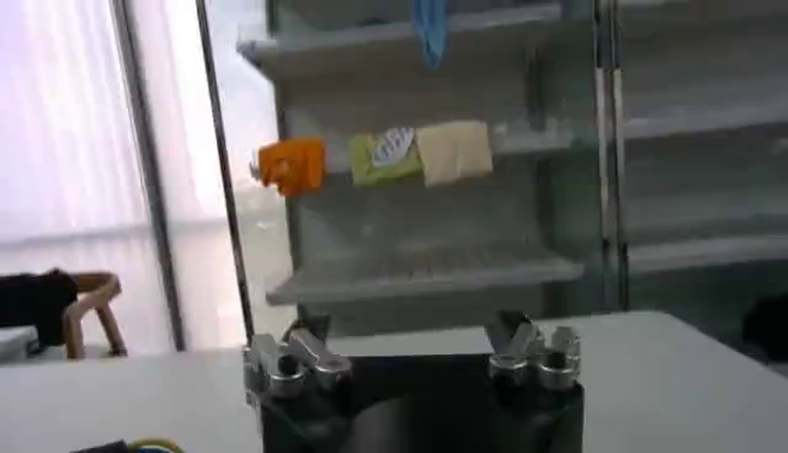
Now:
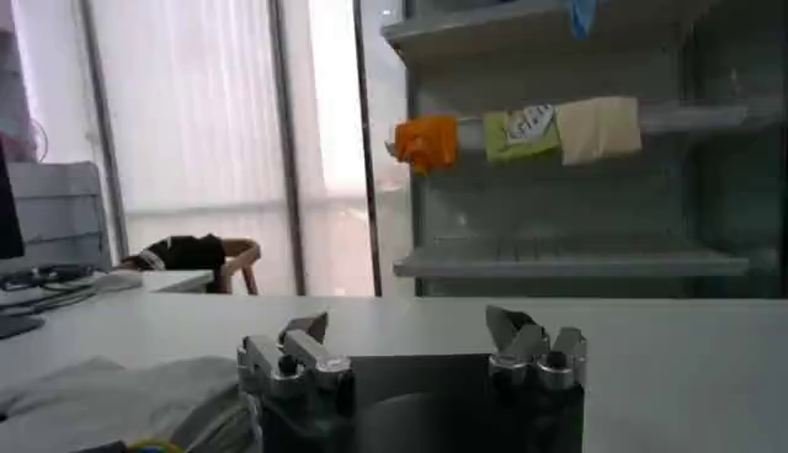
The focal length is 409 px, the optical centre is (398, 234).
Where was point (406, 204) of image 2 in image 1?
[282, 226]
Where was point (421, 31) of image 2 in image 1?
[282, 50]
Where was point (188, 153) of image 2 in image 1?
[21, 174]
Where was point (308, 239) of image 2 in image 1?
[180, 266]
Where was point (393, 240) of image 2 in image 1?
[266, 267]
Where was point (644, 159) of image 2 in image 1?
[500, 175]
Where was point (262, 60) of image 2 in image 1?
[112, 70]
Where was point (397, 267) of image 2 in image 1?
[270, 296]
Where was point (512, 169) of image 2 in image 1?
[386, 186]
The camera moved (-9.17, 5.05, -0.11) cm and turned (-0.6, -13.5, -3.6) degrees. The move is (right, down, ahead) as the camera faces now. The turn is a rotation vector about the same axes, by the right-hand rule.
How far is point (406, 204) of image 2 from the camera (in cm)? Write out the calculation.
Same point in image 1: (282, 226)
Lens distortion: small
Without the rotation = (282, 226) rotated by (0.6, 13.5, 3.6) degrees = (382, 218)
Parallax in x = 382 - 406 = -24 px
Pixels from centre = 382 - 398 = -16 px
Depth = (focal length · move right - pixels from centre · move ahead) / parallax = (409 · (-9.17) - (-16) · (-0.11)) / (-24) = (-3750.53 - 1.76) / (-24) = -3752.29 / (-24) = 156.3 cm
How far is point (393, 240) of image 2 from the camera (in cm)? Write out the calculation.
Same point in image 1: (266, 267)
Lens distortion: small
Without the rotation = (266, 267) rotated by (0.6, 13.5, 3.6) degrees = (365, 256)
Parallax in x = 365 - 393 = -28 px
Pixels from centre = 365 - 398 = -33 px
Depth = (focal length · move right - pixels from centre · move ahead) / parallax = (409 · (-9.17) - (-33) · (-0.11)) / (-28) = (-3750.53 - 3.63) / (-28) = -3754.16 / (-28) = 134.1 cm
